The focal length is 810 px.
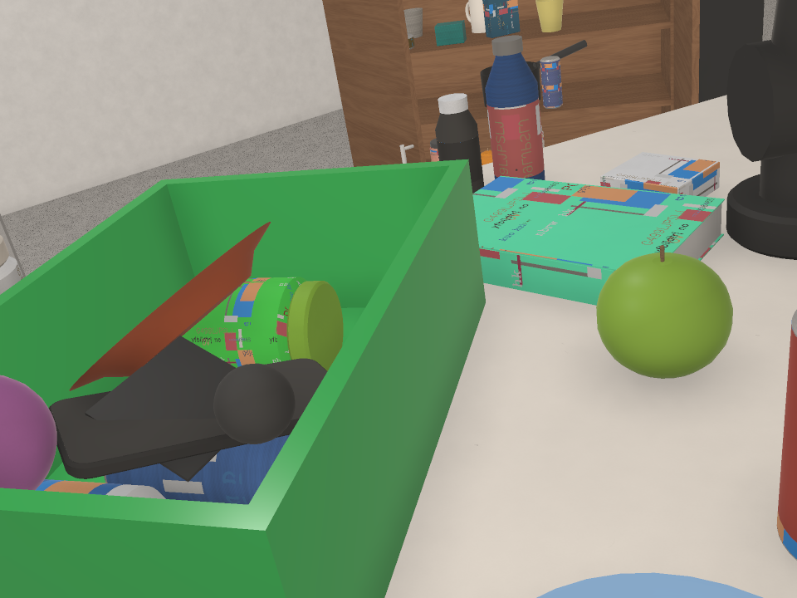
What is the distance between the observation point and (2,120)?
350.2 centimetres

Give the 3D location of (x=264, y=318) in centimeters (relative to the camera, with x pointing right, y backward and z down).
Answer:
(-8.9, -54.2, 1.3)

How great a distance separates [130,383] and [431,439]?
17.5 cm

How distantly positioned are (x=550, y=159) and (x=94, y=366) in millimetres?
639

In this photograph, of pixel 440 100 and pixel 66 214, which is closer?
pixel 440 100

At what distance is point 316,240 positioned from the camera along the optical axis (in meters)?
0.65

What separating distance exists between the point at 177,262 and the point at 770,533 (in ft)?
1.58

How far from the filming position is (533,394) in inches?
20.91

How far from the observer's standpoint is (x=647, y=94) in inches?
88.03

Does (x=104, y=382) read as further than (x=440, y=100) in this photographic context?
No

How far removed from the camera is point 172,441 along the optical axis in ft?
1.31

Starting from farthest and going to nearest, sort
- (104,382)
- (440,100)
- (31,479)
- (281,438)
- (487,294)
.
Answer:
(440,100) → (487,294) → (104,382) → (281,438) → (31,479)

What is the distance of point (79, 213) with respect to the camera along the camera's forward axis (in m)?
3.46

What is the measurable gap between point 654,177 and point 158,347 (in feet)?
1.68

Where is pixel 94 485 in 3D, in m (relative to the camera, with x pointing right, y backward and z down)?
(-0.158, -0.424, 0.097)

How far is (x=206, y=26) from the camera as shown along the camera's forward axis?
3.86m

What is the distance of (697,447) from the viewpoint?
46.2 cm
